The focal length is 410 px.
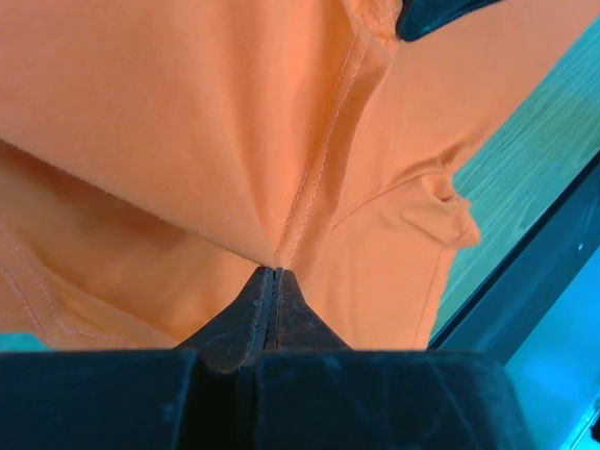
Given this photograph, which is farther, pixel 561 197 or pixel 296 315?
pixel 561 197

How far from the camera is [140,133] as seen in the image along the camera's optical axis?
17.4 centimetres

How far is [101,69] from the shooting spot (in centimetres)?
16.1

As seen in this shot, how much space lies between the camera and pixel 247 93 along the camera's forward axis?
19.8 centimetres

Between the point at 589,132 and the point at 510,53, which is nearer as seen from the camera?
the point at 510,53

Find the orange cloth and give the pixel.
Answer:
(299, 183)

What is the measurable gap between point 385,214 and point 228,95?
0.140 meters

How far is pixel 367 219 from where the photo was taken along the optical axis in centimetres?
27.4

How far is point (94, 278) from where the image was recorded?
18.3 centimetres

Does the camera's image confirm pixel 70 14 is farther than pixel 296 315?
Yes

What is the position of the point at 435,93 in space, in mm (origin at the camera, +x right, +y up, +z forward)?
(91, 88, 276)

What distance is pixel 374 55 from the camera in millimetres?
226

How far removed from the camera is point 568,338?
1.838 feet

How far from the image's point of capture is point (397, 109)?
25.9 centimetres

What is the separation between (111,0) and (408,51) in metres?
0.170

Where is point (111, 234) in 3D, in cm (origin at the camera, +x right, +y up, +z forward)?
(-8.6, -0.5, 18.3)

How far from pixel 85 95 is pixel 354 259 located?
185 millimetres

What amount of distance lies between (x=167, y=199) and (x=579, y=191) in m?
0.458
